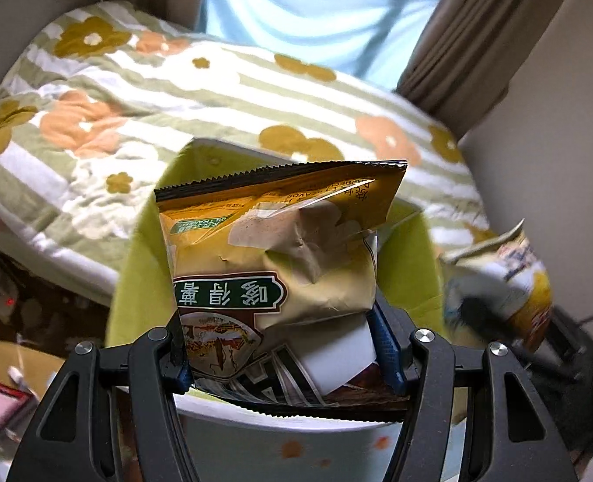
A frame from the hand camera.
<question>Estimate depth: the golden-brown snack bag located at 279,253. Give it in inches. No need to be exact.</question>
<answer>3</answer>
<question>Point 487,382 is it farther from camera than the lime-green box located at 415,262? Yes or no?</question>
<answer>no</answer>
<question>What's the distance from my viewpoint to point 212,6 (inches)? No need to be exact.</question>
<answer>32</answer>
<question>Range to point 199,265 (inches)? No need to be exact.</question>
<answer>3</answer>
